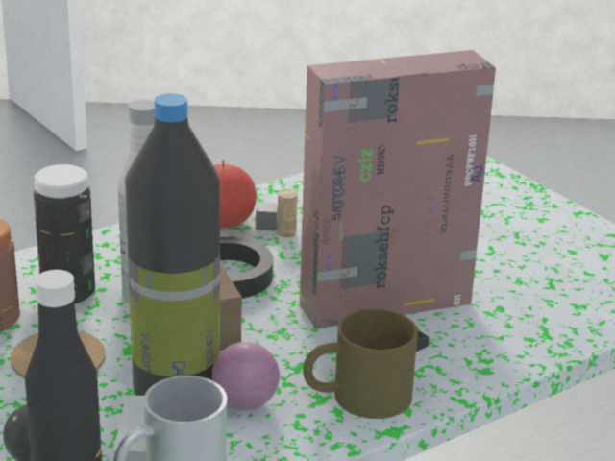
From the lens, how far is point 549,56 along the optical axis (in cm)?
431.9

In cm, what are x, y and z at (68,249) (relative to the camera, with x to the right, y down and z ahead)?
(-25.9, 2.0, 141.8)

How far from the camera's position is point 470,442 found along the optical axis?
281.2cm

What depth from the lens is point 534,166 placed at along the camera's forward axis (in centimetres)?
406.5

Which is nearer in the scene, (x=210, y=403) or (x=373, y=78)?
(x=210, y=403)

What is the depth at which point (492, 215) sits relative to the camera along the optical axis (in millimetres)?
1682

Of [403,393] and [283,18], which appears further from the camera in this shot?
[283,18]

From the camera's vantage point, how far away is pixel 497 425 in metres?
2.867

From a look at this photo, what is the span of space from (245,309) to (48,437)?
407mm

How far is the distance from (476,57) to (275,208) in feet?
1.192

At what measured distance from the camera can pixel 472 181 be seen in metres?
1.406

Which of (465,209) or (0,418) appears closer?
(0,418)

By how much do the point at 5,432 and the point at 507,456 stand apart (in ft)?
5.771

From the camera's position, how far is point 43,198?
1.396 metres

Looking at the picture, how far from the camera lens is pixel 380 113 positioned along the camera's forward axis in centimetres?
133.0

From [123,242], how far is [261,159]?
2.628 meters

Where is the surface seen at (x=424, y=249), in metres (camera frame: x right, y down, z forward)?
(0.127, 0.020, 1.426)

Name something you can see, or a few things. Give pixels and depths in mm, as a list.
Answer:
- ball (247, 375): 1253 mm
- bottle (61, 379): 1066 mm
